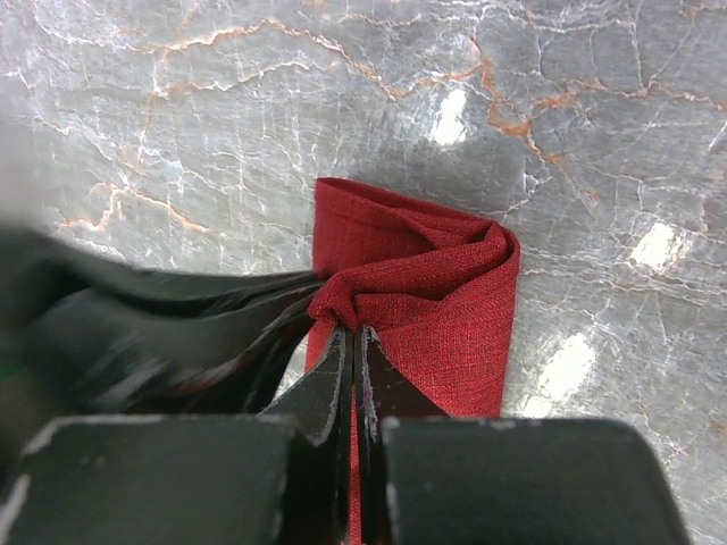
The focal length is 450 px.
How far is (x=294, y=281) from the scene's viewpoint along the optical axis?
0.17 m

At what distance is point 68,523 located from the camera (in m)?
0.03

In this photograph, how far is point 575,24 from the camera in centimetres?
14.4

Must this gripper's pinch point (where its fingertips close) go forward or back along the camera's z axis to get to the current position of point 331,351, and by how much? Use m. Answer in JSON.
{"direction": "back", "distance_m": 0.031}

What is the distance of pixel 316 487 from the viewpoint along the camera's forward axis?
51 mm

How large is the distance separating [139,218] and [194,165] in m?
0.06

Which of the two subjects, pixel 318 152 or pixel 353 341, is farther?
pixel 318 152

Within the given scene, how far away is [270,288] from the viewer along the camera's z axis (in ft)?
0.49

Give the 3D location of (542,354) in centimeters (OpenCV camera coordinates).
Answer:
(7.5, 3.3, 18.2)

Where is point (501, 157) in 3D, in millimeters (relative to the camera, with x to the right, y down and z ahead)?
(53, -44, 167)

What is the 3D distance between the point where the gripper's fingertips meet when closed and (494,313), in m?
0.05

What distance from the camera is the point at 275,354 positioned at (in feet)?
0.47

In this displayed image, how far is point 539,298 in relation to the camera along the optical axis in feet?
0.58

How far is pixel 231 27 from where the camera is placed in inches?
8.00

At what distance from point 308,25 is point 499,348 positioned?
15.4cm

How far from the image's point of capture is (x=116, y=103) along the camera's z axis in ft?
0.83

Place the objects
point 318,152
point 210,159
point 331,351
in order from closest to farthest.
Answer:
point 331,351
point 318,152
point 210,159

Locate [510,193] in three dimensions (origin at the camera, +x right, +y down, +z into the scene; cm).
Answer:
(5.7, -3.1, 16.9)

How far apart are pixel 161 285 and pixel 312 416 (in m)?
0.07

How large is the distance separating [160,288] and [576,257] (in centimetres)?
14.2

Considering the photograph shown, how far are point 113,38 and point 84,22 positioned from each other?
0.078ft

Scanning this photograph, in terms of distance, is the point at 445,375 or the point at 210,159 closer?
the point at 445,375

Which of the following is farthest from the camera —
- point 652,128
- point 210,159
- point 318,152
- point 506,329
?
point 210,159

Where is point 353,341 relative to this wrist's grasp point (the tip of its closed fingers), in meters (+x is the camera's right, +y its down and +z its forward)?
(0.000, -0.001, -0.020)

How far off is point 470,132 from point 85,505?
16.7 cm

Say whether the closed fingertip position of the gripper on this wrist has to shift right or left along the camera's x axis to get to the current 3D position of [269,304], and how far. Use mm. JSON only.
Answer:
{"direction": "left", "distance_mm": 27}
